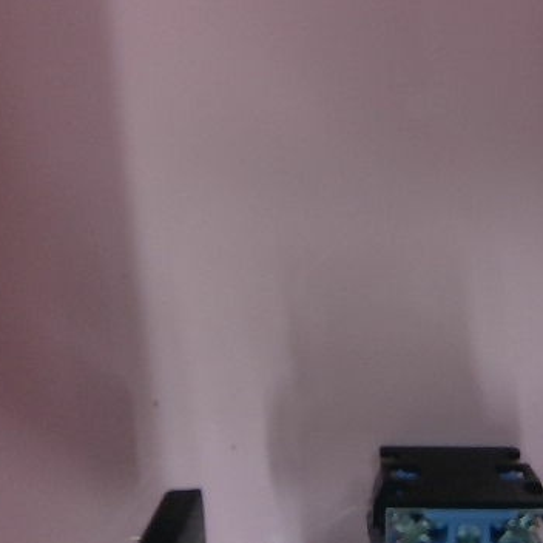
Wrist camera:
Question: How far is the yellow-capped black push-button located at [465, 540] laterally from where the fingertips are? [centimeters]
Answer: right: 1.0

